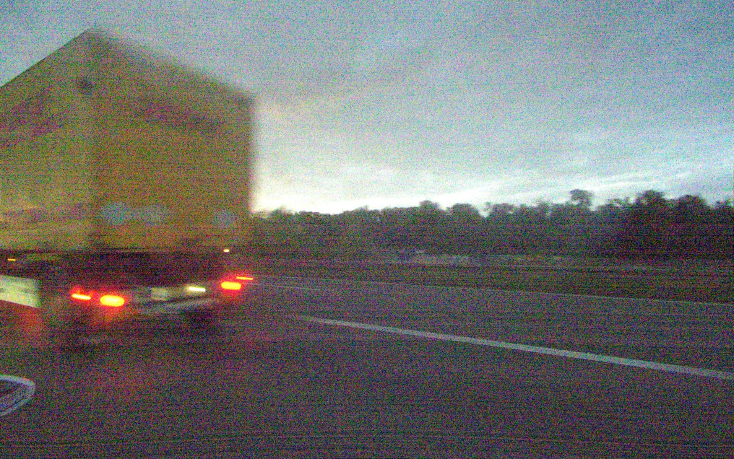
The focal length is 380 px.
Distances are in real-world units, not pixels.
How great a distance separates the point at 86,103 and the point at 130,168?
1.28 m

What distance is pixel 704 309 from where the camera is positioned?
8.57 meters

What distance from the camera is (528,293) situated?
11.7 m

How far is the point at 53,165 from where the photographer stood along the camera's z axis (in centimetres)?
511

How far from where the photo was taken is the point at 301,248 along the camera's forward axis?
75.3 meters

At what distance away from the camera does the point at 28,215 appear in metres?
5.69

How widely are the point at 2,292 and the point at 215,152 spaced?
493cm

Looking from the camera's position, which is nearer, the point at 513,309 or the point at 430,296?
the point at 513,309

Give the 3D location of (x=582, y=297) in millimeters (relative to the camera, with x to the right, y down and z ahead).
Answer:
(6198, 1690, 10828)

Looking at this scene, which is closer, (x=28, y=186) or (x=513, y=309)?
(x=28, y=186)

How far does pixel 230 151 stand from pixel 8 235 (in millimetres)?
4224

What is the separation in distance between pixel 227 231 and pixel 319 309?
12.0 ft

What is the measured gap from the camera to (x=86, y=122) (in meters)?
4.64

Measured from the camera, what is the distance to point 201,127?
4754 millimetres

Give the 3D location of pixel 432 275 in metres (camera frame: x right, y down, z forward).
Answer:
(2.60, 1.51, 14.87)

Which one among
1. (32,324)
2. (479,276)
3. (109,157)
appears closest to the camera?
(109,157)

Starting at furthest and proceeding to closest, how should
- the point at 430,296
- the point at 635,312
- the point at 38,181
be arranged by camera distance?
the point at 430,296 > the point at 635,312 > the point at 38,181

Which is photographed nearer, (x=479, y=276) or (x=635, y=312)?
(x=635, y=312)

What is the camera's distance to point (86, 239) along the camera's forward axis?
14.9 ft

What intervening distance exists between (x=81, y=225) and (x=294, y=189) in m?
2.88

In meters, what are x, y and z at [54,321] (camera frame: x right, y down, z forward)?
(-5.77, 1.51, 6.93)

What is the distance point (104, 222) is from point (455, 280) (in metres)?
11.2

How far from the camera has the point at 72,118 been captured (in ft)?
15.9
